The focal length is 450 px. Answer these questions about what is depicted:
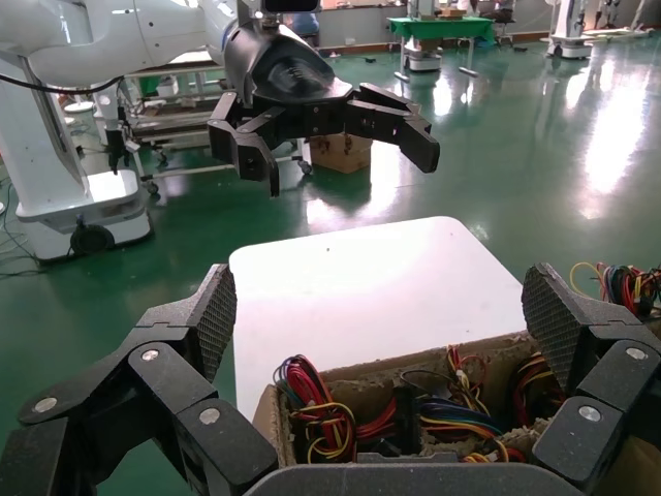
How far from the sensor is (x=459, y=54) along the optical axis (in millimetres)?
6325

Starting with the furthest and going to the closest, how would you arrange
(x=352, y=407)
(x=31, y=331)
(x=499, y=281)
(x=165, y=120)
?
(x=165, y=120)
(x=31, y=331)
(x=499, y=281)
(x=352, y=407)

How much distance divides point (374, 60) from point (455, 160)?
356.1 centimetres

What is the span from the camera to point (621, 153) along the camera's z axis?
10.658 feet

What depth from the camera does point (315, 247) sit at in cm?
103.0

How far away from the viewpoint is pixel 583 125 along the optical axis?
374.6 centimetres

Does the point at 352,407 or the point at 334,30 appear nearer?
the point at 352,407

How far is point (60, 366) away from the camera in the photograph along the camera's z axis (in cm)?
171.1

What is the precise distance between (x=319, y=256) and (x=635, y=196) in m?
2.562

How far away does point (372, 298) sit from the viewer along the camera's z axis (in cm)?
86.9

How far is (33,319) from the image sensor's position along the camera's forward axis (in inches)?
76.35

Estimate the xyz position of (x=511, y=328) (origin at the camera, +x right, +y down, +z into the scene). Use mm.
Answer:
(314, 139, 765)

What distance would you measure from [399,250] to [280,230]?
5.027 feet

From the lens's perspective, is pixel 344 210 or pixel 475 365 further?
pixel 344 210

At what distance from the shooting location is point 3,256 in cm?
235.9

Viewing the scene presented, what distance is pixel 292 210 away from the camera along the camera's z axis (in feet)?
8.733

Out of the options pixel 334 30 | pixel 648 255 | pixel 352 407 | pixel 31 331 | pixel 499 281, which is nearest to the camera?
pixel 352 407

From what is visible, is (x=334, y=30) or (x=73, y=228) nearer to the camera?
(x=73, y=228)

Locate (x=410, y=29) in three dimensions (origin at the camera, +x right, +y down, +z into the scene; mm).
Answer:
(995, -2707, 5551)

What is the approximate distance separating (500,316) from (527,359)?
16.51 inches

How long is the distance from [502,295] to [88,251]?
83.98 inches

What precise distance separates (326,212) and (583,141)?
7.398 ft

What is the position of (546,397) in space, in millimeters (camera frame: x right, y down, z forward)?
(203, 140, 412)
